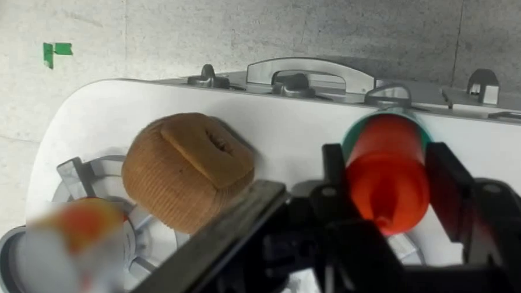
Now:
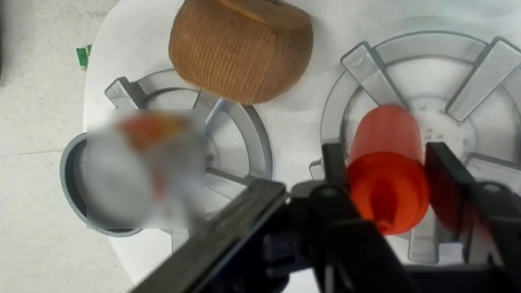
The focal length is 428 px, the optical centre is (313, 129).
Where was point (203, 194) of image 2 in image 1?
[127, 277]
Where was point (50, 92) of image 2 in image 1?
[6, 77]
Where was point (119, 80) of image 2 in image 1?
[72, 161]
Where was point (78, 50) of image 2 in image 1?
[45, 44]
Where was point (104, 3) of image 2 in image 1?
[82, 7]
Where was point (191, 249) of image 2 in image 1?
on the gripper
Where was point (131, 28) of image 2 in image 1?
[95, 110]
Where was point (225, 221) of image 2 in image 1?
on the gripper
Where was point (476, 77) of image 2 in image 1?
hidden
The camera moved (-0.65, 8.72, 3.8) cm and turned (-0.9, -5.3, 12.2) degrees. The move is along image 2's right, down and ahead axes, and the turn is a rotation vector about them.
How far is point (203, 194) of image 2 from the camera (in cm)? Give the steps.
Same point in image 1: (127, 277)
Lens distortion: small
With the camera's turn undone = (127, 277) rotated by (0.9, 5.3, -12.2) degrees = (206, 296)
Shift in y = 296 - 194 = 102 px
Pixels from centre = 296 - 129 = 167 px
Depth = (focal length × move down - pixels from centre × move ahead) / shift = (428 × 8.72 - 167 × 3.8) / 102 = (3732.16 - 634.6) / 102 = 3097.56 / 102 = 30.4 cm
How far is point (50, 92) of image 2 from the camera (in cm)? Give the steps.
Same point in image 1: (6, 77)
Lens distortion: small
With the camera's turn undone = (6, 77) rotated by (0.9, 5.3, -12.2) degrees = (58, 132)
Shift in y = 132 - 92 = 40 px
Pixels from centre = 132 - 129 = 3 px
Depth = (focal length × move down - pixels from centre × move ahead) / shift = (428 × 8.72 - 3 × 3.8) / 40 = (3732.16 - 11.4) / 40 = 3720.76 / 40 = 93.0 cm
